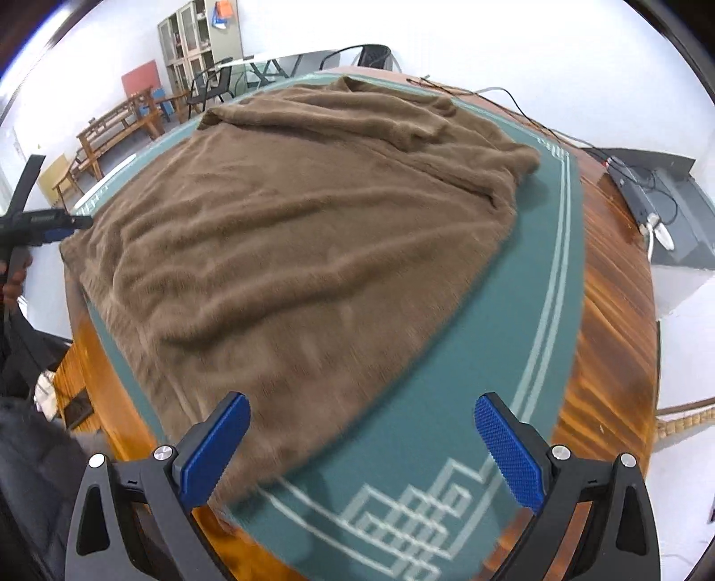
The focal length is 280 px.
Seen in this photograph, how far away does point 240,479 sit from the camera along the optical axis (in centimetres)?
12.5

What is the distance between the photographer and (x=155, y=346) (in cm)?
15.8

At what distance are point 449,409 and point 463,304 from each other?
0.077 m

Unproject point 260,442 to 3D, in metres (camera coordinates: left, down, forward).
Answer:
(0.057, 0.073, 0.137)

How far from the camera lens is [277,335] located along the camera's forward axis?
0.167m

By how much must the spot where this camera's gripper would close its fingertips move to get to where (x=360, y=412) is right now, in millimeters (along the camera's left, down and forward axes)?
(1, 20, 22)

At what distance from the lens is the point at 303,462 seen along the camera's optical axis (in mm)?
137

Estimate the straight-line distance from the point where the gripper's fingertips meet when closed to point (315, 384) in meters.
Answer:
0.038

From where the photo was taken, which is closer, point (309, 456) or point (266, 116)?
point (309, 456)

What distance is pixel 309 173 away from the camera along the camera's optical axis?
0.823 feet

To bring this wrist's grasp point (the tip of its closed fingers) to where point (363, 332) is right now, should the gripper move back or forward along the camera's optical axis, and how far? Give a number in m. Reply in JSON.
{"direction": "forward", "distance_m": 0.042}

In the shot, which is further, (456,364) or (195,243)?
(195,243)

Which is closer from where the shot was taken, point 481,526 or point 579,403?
point 481,526

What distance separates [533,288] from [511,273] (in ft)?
0.079

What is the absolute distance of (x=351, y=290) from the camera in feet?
0.603

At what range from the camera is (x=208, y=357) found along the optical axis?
0.515ft

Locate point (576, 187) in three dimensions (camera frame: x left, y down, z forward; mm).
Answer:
(-345, -203, 304)

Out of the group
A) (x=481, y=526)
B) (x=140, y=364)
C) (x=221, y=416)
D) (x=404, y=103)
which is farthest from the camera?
(x=404, y=103)

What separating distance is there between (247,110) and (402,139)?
24.7cm

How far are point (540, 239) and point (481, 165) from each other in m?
0.099

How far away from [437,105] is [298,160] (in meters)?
0.284

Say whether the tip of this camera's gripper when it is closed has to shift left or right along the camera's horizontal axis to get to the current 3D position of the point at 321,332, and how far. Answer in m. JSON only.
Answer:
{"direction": "left", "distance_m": 0.026}

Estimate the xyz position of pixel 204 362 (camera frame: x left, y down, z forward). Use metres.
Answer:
(0.100, 0.031, 0.155)

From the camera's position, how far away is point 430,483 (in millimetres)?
133

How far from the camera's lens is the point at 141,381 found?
146mm

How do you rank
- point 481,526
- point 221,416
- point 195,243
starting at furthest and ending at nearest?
point 195,243 → point 481,526 → point 221,416

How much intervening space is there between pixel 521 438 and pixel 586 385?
0.155 meters
